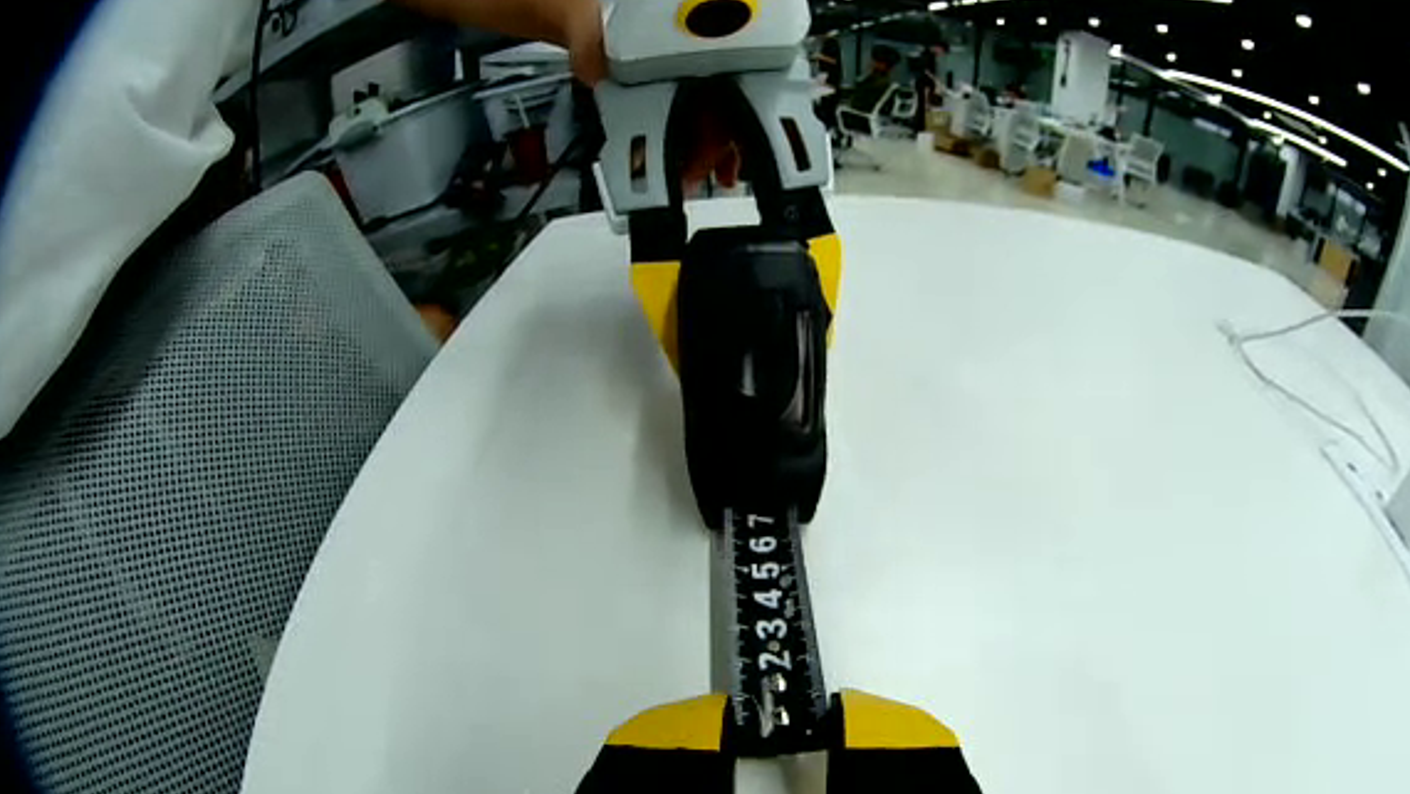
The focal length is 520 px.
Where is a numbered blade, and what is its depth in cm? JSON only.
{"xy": [773, 681], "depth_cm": 11.6}
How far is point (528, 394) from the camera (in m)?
0.233
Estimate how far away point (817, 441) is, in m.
0.162
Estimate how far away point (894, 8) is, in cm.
383.5
